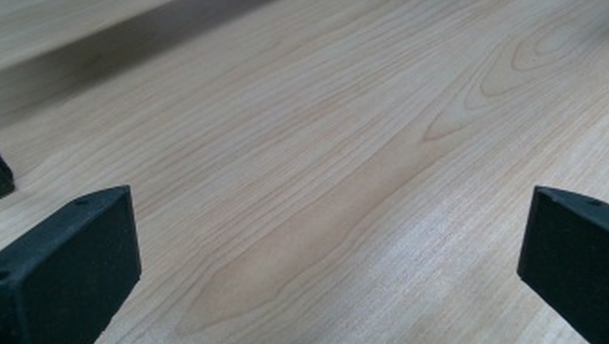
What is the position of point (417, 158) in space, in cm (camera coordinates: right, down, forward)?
(4.4, -0.5, 15.7)

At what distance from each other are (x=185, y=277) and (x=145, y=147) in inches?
2.75

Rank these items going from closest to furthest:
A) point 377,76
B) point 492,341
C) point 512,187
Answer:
1. point 492,341
2. point 512,187
3. point 377,76

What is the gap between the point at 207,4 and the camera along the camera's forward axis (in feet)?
0.90

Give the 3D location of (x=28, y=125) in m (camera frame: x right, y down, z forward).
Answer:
(-0.128, -0.021, 0.176)

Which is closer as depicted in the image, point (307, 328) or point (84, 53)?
point (307, 328)

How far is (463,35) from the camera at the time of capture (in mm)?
228

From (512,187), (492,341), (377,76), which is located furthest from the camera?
(377,76)

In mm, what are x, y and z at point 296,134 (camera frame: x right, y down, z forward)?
(-4, -16, 169)

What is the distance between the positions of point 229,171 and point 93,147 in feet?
0.21

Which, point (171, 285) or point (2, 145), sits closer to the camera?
point (171, 285)

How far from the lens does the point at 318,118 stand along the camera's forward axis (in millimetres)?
177

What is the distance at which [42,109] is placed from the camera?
185 mm

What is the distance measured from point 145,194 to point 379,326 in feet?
0.31

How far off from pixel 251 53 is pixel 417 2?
0.12 meters

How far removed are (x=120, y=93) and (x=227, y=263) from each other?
0.12 metres

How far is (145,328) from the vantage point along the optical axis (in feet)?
0.35

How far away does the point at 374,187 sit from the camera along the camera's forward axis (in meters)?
0.15

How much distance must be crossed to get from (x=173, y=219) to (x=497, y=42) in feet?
0.64

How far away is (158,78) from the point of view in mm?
205

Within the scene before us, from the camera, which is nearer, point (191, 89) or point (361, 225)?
point (361, 225)

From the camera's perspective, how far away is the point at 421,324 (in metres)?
0.11

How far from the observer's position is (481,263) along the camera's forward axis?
12.3cm
